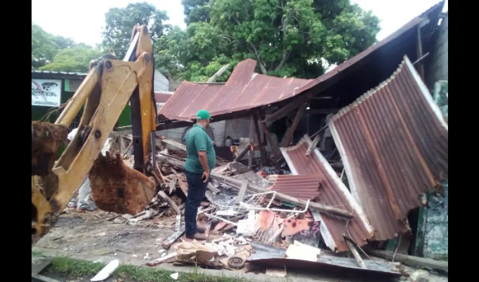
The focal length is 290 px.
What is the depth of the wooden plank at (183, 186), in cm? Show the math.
Endpoints: (178, 177), (187, 195)
Real size ~ 40.6 cm
Size in the image = sqrt((187 - 178)**2 + (195 - 177)**2) = 20 px
Distance from the camera = focal length * real size / size in the image = 290 * 40.6 / 20 = 588.7 cm
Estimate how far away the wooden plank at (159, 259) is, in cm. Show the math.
Endpoints: (147, 265), (177, 253)
Real size ~ 40.2 cm
Size in the image = sqrt((177 - 147)**2 + (265 - 253)**2) = 32 px
Distance from the camera = focal length * real size / size in the image = 290 * 40.2 / 32 = 364.3 cm
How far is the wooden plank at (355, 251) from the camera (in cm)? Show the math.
Endpoints: (347, 238), (364, 268)
Real size ~ 45.5 cm
Size in the image = sqrt((364 - 347)**2 + (268 - 238)**2) = 34 px
Distance from the camera = focal length * real size / size in the image = 290 * 45.5 / 34 = 388.1 cm
